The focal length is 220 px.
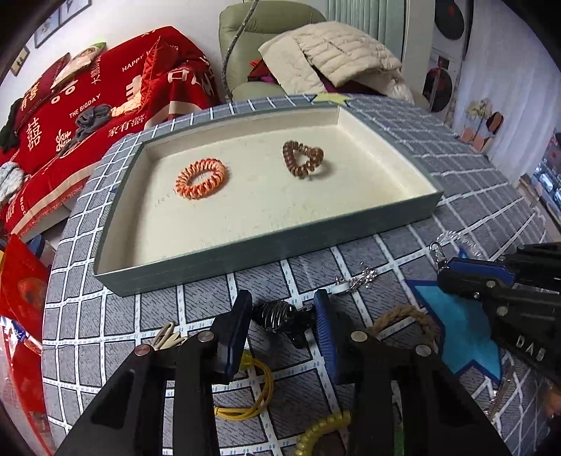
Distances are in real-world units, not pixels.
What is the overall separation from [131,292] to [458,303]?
256 millimetres

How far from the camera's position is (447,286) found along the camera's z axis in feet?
0.40

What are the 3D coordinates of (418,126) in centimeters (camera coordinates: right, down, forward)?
(26.8, -22.5, 32.4)

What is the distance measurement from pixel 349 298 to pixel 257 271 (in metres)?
0.07

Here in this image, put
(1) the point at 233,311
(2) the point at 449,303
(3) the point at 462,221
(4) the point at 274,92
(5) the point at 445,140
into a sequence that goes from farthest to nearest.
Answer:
(4) the point at 274,92, (5) the point at 445,140, (3) the point at 462,221, (2) the point at 449,303, (1) the point at 233,311

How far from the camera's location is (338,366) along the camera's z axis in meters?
0.07

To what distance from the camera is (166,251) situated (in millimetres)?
159

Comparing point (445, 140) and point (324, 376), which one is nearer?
point (324, 376)

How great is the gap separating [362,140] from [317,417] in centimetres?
29.5

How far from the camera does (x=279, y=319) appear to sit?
0.11 meters

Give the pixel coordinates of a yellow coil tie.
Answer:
(321, 433)

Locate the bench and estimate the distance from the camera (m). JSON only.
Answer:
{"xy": [196, 298], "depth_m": 0.138}

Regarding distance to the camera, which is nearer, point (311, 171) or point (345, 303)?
point (345, 303)

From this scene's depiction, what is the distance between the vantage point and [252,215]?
0.583 feet

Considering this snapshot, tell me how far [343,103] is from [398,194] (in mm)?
295

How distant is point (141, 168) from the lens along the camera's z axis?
212mm

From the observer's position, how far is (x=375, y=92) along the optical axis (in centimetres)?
60.3

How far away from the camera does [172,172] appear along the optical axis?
22.7cm

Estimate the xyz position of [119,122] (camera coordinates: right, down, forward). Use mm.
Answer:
(-802, -576, 710)
